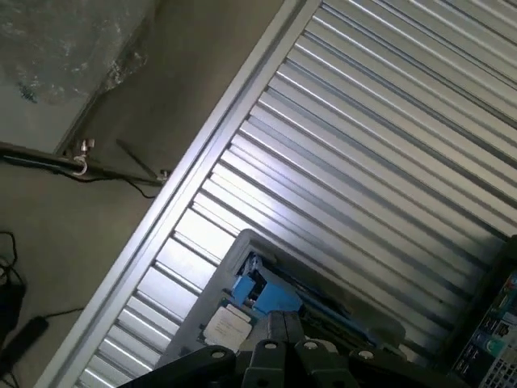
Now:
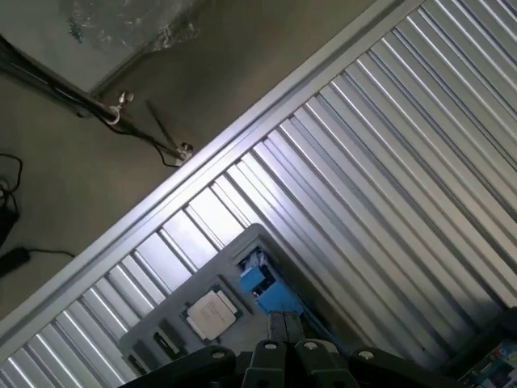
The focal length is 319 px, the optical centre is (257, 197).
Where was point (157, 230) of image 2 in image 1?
[153, 264]
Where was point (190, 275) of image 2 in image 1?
[196, 297]
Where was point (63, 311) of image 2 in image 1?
[84, 370]
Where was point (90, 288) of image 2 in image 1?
[105, 339]
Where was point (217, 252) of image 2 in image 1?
[216, 268]
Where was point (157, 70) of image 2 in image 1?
[117, 107]
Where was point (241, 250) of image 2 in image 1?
[237, 260]
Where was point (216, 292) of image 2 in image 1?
[225, 306]
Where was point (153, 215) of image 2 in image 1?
[144, 250]
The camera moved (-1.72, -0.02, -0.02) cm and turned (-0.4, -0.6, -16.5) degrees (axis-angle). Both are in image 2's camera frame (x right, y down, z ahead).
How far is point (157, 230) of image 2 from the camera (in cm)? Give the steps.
Match in image 1: (153, 264)
Lens distortion: small
Without the rotation = (153, 264) rotated by (0.4, 0.6, 16.5) degrees = (142, 230)
Parallax in x = 142 − 157 = -15 px
Pixels from centre = 142 − 257 = -115 px
Depth = (focal length × move right − pixels from centre × move ahead) / parallax = (319 × (-1.72) − (-115) × (-0.02)) / (-15) = (-548.68 − 2.3) / (-15) = -550.98 / (-15) = 36.7 cm
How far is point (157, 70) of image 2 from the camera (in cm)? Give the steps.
Match in image 1: (117, 107)
Lens distortion: small
Without the rotation = (117, 107) rotated by (0.4, 0.6, 16.5) degrees = (152, 69)
Parallax in x = 152 − 157 = -5 px, too small to triangulate
Estimated depth ≈ 124.0 cm
